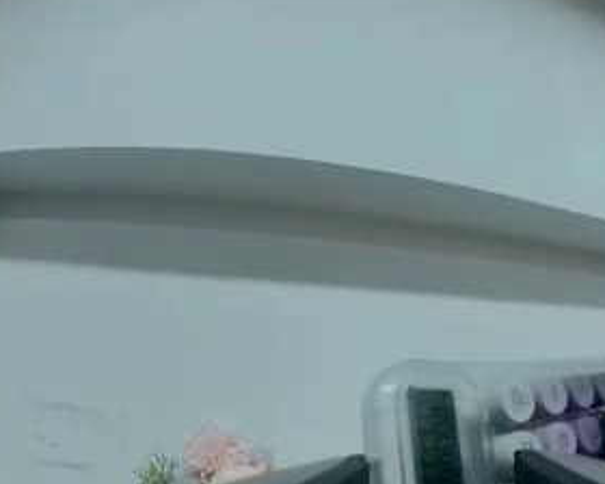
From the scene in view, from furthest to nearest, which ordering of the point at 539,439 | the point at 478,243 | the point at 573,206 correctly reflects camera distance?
the point at 478,243
the point at 573,206
the point at 539,439

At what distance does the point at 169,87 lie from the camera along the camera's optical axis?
61.2cm

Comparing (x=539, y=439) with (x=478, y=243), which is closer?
(x=539, y=439)

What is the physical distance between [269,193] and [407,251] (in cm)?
28.5

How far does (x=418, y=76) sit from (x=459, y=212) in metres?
0.309

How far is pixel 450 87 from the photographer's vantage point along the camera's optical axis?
622 mm

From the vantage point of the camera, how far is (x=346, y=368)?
1.752ft

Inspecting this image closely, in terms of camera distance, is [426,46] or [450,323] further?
[426,46]

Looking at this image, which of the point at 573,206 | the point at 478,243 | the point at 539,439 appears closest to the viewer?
the point at 539,439

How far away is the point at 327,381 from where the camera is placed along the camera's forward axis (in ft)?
1.732

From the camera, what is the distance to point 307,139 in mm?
546

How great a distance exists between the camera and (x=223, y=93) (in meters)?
0.599

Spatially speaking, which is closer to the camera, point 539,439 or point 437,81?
point 539,439

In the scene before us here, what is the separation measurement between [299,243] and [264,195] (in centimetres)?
10.9

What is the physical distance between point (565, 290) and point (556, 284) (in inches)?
1.11

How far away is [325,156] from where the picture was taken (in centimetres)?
52.8

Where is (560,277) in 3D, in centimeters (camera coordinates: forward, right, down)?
(58.0, 57.9, 7.1)

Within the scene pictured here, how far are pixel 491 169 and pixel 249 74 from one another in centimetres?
48.6

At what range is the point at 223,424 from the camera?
1.666ft

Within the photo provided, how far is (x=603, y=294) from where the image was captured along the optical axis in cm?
55.4

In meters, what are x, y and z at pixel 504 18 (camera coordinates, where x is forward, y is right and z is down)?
(0.808, 0.564, -0.746)

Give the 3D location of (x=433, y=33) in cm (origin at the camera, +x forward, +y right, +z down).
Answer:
(71.8, 28.4, -53.8)

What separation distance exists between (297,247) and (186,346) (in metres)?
0.261
